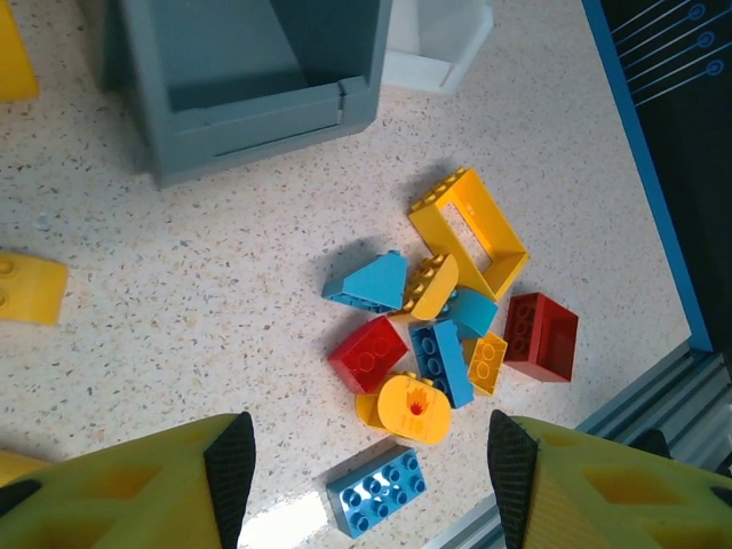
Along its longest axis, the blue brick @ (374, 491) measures 6.3 cm.
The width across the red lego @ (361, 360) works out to 5.0 cm.
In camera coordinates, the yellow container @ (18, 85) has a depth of 21.7 cm.
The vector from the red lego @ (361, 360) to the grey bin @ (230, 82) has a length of 21.2 cm.
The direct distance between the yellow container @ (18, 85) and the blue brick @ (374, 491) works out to 30.2 cm.
